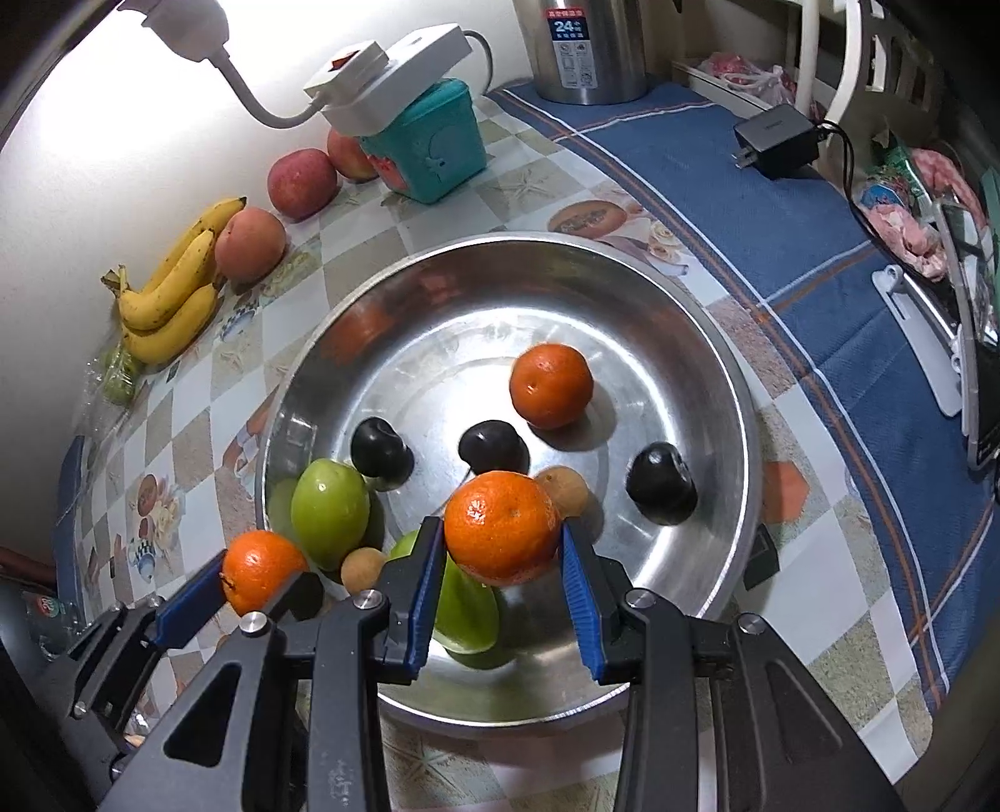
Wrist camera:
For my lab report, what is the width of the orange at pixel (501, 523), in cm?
3 centimeters
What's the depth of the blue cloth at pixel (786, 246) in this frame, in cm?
18 centimeters
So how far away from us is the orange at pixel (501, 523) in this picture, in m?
0.11 meters
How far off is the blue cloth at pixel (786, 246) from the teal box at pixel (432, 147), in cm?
25 centimeters
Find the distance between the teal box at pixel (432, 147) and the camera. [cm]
21 centimeters
